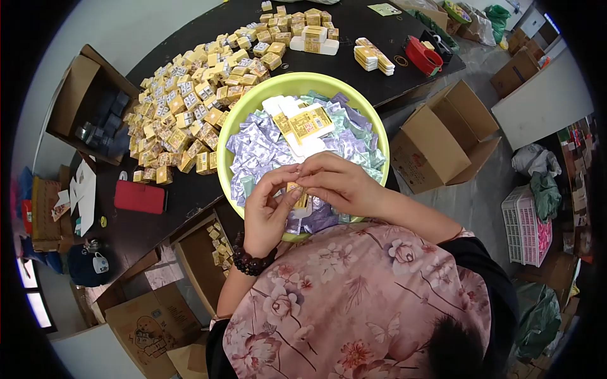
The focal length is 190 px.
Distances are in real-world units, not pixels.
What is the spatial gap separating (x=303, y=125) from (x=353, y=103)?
0.423ft

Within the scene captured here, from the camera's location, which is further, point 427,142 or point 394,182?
point 427,142

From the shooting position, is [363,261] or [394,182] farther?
[394,182]

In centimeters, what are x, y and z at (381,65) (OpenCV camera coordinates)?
(22.3, -39.2, 46.9)

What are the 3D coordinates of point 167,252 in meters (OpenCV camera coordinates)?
(-1.021, 0.430, 1.088)

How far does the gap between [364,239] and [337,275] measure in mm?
63

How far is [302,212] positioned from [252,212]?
0.124 meters

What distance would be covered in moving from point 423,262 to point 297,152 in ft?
0.936

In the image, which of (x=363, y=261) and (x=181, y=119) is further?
(x=181, y=119)

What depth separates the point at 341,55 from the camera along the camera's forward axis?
513 mm

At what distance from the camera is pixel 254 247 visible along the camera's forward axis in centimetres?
26.3

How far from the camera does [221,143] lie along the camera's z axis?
0.363 metres

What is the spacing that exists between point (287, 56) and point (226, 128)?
1.292 feet

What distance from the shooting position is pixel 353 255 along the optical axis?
0.234 m

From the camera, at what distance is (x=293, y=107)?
0.373 metres

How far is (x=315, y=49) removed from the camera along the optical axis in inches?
19.74

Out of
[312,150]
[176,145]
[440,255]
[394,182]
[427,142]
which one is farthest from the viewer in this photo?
[427,142]

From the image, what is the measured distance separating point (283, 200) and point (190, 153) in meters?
0.356

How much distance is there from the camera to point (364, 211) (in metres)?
0.250

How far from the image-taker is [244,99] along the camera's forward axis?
0.350m

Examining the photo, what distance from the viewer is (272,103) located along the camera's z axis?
38.1 cm

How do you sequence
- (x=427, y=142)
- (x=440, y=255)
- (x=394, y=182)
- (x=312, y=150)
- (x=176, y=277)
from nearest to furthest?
(x=440, y=255) < (x=312, y=150) < (x=394, y=182) < (x=427, y=142) < (x=176, y=277)

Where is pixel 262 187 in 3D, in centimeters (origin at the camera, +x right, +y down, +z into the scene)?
(-6.1, -0.8, 25.2)
